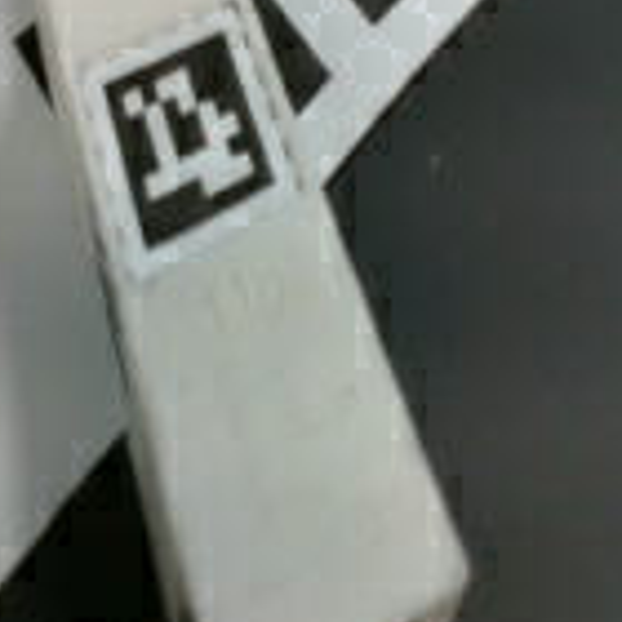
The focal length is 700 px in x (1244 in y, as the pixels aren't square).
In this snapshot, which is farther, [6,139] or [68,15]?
[6,139]

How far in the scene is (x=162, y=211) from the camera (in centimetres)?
10.3

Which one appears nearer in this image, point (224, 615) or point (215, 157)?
point (224, 615)

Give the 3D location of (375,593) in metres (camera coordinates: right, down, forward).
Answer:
(0.007, 0.017, 0.077)

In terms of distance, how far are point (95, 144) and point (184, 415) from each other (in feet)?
0.103

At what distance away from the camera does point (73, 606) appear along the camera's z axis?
106mm

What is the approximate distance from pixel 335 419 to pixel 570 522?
57 mm

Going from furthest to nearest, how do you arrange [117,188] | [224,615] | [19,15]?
1. [19,15]
2. [117,188]
3. [224,615]

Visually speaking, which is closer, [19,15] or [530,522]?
[530,522]

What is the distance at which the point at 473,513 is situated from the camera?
120 mm

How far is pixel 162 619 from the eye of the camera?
0.352ft

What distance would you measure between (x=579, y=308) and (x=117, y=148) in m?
0.087

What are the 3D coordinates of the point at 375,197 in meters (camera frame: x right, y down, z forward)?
(0.013, -0.013, 0.142)

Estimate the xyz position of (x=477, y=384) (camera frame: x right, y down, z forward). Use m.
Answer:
(0.030, 0.007, 0.129)

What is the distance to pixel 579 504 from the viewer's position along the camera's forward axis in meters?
0.123

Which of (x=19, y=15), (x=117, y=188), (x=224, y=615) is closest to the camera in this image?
(x=224, y=615)

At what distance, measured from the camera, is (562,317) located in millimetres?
136

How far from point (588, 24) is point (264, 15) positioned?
7.4cm

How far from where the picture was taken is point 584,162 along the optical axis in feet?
0.497

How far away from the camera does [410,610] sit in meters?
0.077

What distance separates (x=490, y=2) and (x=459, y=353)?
0.058 meters

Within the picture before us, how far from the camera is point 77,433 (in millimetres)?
117
